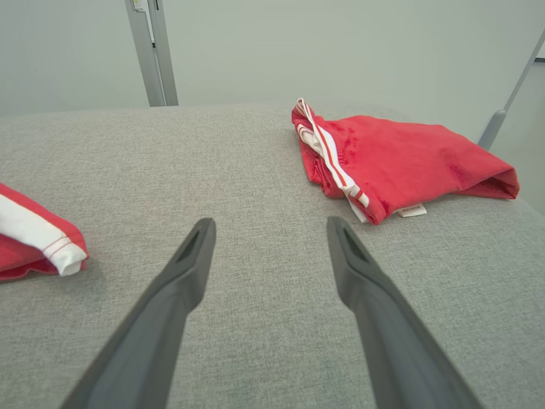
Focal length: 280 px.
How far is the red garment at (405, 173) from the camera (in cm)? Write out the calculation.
Actual size ~ 22.2 cm
Opposite edges: (301, 154), (516, 195)
Size in the image = sqrt((516 - 301)**2 + (195 - 154)**2) = 219 px
Depth = focal length * actual size / size in the image = 280 * 22.2 / 219 = 28.4 cm
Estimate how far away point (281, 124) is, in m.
0.366
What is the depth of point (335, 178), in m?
0.236
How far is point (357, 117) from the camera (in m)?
0.327
